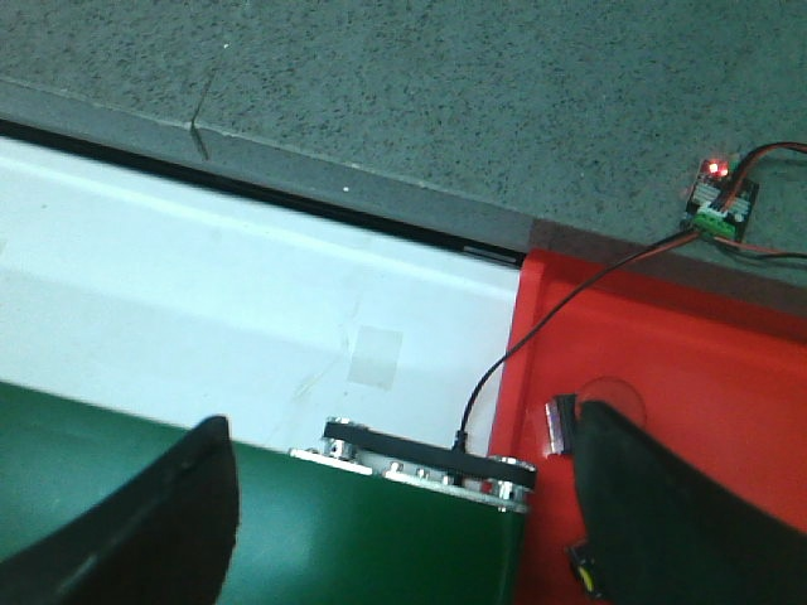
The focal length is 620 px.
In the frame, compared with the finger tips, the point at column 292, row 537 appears lower.
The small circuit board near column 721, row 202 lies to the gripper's right.
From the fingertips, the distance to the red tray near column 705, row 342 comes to 37.7 centimetres.
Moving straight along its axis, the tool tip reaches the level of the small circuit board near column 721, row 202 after 24.6 centimetres.
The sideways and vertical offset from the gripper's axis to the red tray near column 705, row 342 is 20.6 centimetres right and 11.5 centimetres down.
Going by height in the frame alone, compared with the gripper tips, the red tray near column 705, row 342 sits higher.
